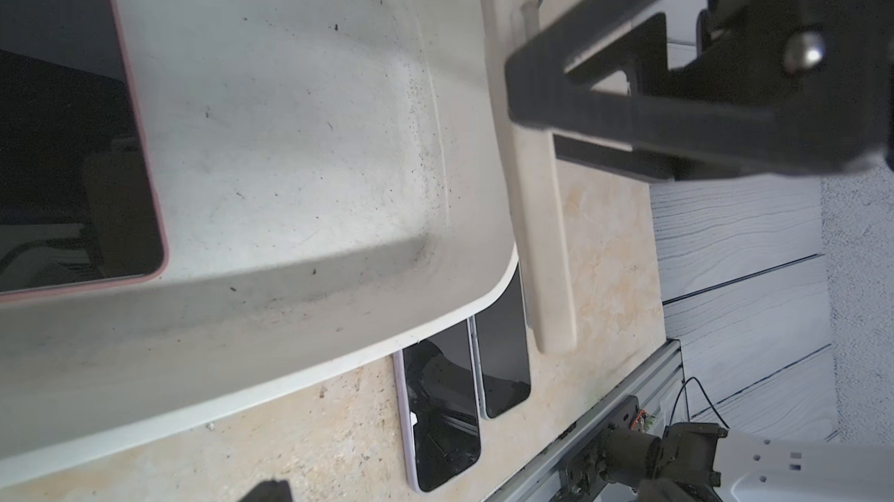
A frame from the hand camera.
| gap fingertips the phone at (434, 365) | 21.5 centimetres |
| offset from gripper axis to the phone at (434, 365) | left by 1.2 centimetres / down by 11.6 centimetres |
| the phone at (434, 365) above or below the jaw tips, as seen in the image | above |
